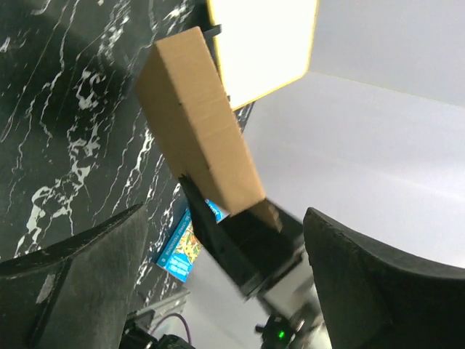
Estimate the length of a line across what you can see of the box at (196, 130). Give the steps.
True span ≈ 13.0 cm
Opposite edges: (158, 40), (232, 214)
Apparent span = √((232 − 158)² + (214 − 40)²) = 189 px
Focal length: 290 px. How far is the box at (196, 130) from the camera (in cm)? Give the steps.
Distance from the camera = focal length × true span / apparent span = 290 × 13.0 / 189 = 19.9 cm
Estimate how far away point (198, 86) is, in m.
0.192
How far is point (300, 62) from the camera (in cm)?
60.0
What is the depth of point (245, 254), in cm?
26.0
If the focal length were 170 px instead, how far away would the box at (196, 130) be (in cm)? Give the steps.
Distance from the camera = focal length × true span / apparent span = 170 × 13.0 / 189 = 11.7 cm
